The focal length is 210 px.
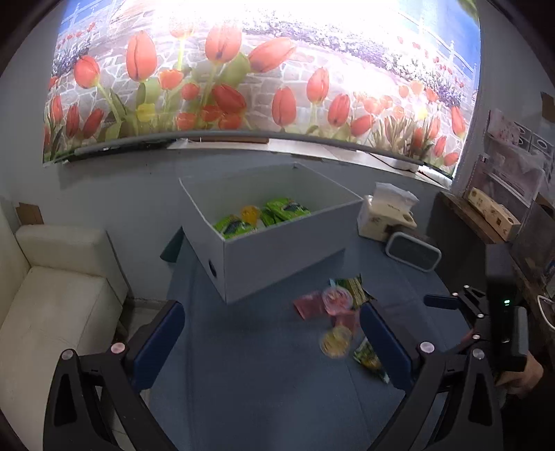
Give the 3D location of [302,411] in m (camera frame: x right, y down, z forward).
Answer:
(0.033, 0.203, 0.191)

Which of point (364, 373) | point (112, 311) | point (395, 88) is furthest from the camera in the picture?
point (112, 311)

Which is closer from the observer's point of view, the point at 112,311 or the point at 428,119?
the point at 428,119

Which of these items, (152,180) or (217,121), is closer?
(217,121)

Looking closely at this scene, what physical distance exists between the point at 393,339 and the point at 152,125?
561 mm

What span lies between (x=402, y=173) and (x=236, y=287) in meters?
0.66

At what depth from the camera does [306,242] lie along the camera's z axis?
0.33m

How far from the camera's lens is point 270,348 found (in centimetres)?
25.7

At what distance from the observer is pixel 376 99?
443 millimetres

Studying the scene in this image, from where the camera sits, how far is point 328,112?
1.512ft

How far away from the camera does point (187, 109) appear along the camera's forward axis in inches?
15.48

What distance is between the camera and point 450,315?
0.31 meters

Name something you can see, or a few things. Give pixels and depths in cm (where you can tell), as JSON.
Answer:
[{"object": "white open box", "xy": [277, 263], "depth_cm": 31.6}, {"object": "yellow jelly cup", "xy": [250, 212], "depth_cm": 44.3}, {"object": "tulip mural", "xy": [242, 69], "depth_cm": 36.1}, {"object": "white sofa", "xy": [52, 295]}, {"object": "cluttered shelf", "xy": [492, 212]}]

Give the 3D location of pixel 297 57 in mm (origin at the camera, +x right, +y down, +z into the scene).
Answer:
(54, -421, 356)

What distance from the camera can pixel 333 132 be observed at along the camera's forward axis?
1.640ft

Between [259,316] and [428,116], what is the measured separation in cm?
77.1

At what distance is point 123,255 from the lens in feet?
2.19
